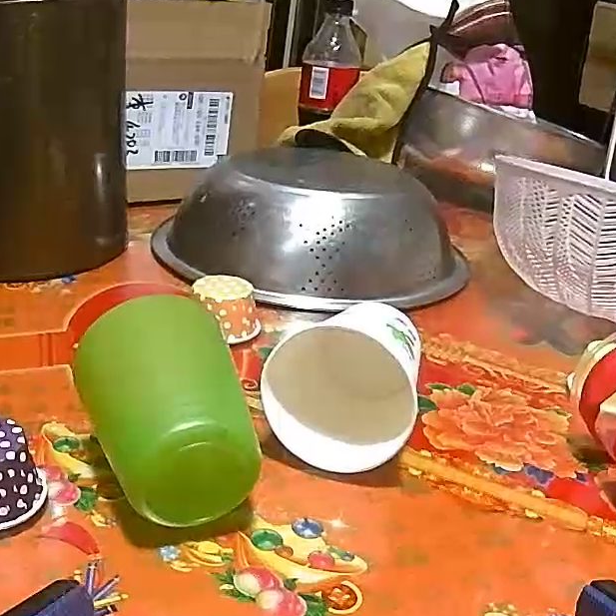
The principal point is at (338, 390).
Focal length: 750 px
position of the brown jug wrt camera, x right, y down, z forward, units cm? -20.5, -20.5, 43.8
